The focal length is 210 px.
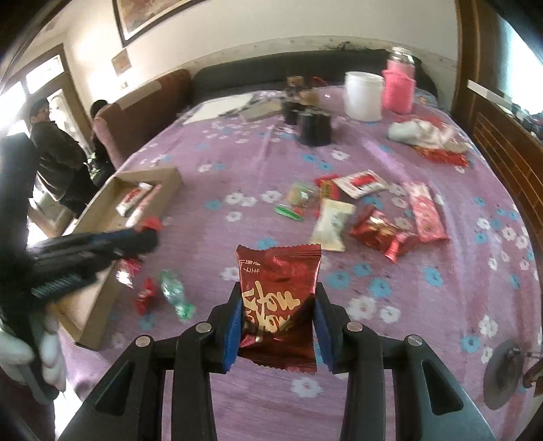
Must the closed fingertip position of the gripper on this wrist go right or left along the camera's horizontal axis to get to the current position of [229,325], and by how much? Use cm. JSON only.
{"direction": "left", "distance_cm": 2.1}

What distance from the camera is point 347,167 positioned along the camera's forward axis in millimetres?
277

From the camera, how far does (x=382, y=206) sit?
0.227m

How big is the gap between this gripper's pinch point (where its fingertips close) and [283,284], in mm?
27

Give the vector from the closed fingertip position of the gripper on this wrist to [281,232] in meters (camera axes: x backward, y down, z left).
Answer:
(-0.096, -0.037, -0.004)

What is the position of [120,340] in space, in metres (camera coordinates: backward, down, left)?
(-0.163, 0.121, 0.177)

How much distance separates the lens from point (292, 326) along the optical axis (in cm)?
9.6

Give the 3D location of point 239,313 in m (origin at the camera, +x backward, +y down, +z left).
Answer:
(-0.091, 0.037, 0.018)

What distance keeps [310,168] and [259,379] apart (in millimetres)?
264

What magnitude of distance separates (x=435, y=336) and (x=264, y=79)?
1.603 metres

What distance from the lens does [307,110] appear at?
29.3 cm

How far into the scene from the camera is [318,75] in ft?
3.548

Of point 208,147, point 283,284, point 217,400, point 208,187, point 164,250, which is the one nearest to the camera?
point 283,284

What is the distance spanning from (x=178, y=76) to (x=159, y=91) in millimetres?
289

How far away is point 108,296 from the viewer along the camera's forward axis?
0.181m

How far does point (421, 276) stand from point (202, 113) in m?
0.676

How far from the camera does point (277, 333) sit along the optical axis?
0.311ft

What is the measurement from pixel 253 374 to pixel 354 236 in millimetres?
156

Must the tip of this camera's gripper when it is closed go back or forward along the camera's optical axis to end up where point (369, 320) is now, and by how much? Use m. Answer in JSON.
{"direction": "forward", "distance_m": 0.025}

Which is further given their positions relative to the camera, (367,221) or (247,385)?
(367,221)

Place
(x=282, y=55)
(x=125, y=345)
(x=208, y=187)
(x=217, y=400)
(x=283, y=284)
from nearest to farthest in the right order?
(x=283, y=284)
(x=217, y=400)
(x=125, y=345)
(x=208, y=187)
(x=282, y=55)

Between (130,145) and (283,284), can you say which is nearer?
(283,284)

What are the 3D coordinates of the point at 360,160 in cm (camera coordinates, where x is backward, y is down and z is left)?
(-28.1, -10.9, -12.4)

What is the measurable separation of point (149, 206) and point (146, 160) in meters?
0.254

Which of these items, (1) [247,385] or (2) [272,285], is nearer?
(2) [272,285]

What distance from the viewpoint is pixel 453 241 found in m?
0.177

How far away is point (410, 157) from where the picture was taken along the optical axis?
0.266 m
